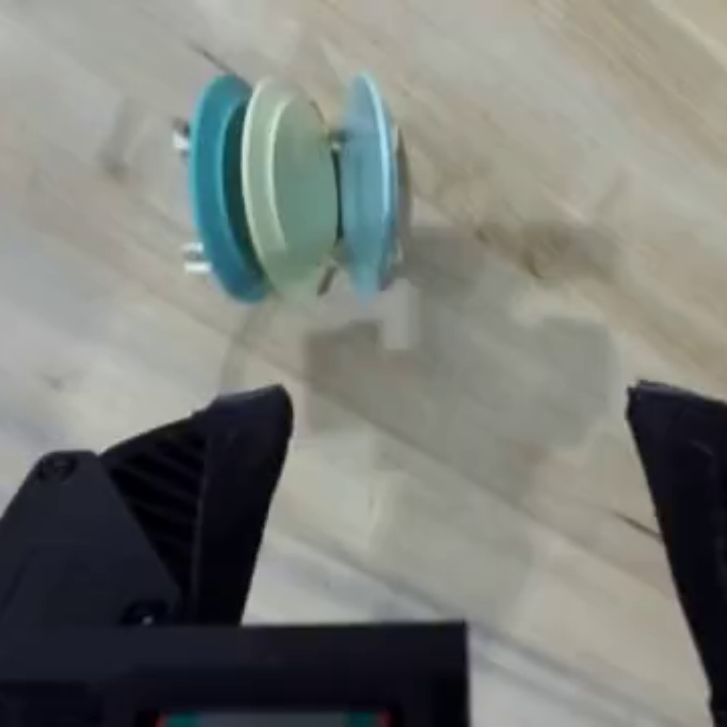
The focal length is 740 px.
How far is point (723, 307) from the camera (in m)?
0.502
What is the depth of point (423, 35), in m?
0.441
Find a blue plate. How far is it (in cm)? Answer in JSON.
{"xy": [219, 112], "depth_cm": 34.3}
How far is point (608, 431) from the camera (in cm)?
50.1
